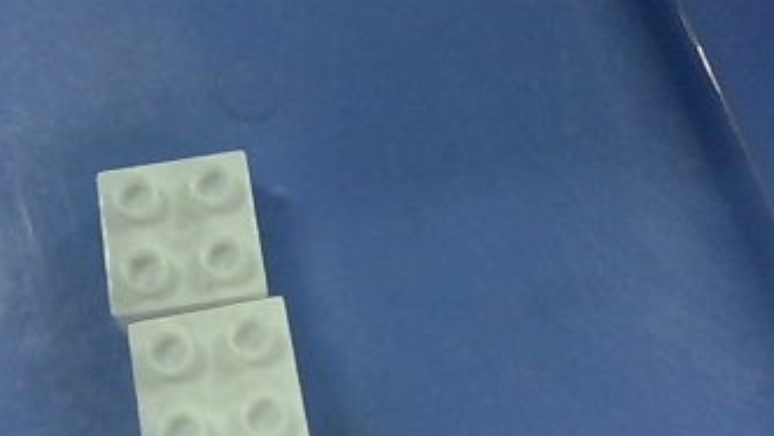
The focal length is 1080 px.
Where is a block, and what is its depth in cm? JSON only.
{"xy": [222, 411], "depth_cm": 21.3}
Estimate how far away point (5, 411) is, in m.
0.23
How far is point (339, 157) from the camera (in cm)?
25.4
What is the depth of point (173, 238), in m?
0.23
